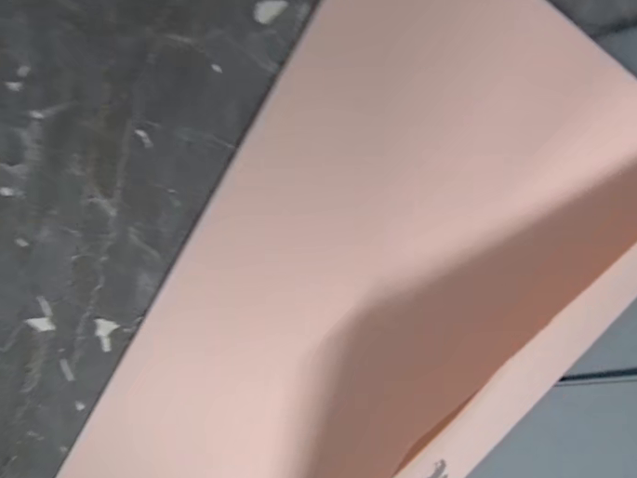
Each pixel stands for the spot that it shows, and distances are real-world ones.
the spot at pixel x=317, y=476 → the spot at pixel x=23, y=403 length: 0.114m
the spot at pixel x=592, y=224 → the spot at pixel x=476, y=160 length: 0.036m
the spot at pixel x=177, y=255 → the spot at pixel x=245, y=65 length: 0.060m
